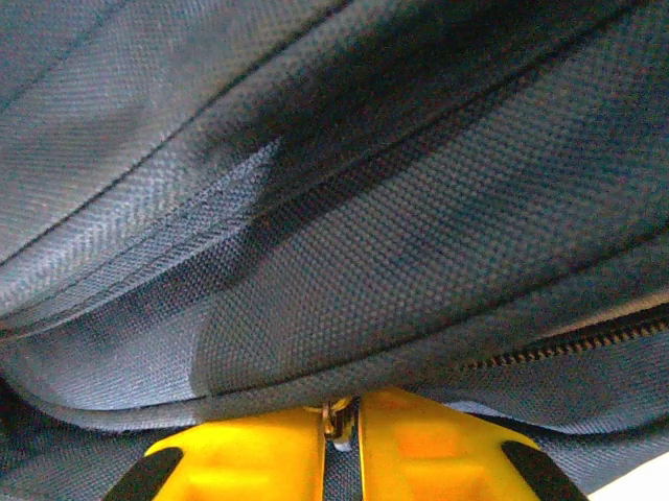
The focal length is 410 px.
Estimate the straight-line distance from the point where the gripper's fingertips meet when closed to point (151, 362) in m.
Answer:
0.045

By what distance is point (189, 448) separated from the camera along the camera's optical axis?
0.210ft

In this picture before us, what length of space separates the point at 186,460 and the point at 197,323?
1.32 inches

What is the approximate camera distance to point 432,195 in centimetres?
6.9

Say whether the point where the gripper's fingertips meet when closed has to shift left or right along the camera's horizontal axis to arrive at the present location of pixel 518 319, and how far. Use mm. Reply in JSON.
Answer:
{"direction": "right", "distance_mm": 28}

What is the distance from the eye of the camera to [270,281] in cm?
8.2

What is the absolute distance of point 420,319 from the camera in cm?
6.8

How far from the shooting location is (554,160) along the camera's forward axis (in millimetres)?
64

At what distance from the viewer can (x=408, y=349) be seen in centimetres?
7.0

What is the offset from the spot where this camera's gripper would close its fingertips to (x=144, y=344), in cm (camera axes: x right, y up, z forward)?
(-4.6, 1.2, 0.1)

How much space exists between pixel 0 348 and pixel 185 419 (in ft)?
0.191

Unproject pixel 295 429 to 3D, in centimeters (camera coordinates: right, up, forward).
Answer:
(-0.7, -3.1, 7.0)

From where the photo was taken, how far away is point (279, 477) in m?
0.057

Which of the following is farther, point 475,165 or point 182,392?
point 182,392

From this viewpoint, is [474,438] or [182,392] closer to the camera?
[474,438]

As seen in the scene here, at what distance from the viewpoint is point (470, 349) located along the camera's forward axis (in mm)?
69

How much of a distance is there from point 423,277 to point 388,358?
0.62 inches

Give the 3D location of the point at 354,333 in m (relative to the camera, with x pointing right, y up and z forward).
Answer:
(0.003, -0.015, 0.072)

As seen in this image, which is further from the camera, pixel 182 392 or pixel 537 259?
pixel 182 392

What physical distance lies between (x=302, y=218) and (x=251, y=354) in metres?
0.029

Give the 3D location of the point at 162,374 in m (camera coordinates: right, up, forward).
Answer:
(-0.039, -0.029, 0.093)

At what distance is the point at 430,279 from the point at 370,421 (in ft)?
0.090

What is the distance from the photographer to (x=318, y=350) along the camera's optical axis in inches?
2.94
